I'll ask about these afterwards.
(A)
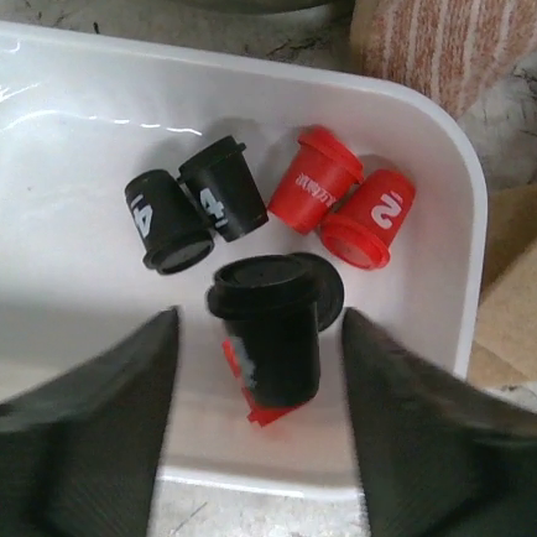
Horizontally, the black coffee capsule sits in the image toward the left.
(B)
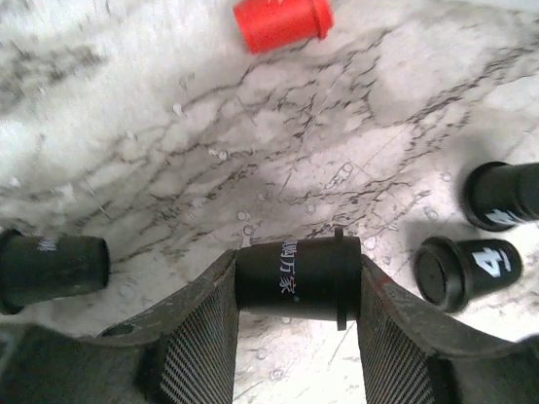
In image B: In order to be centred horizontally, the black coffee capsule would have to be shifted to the left.
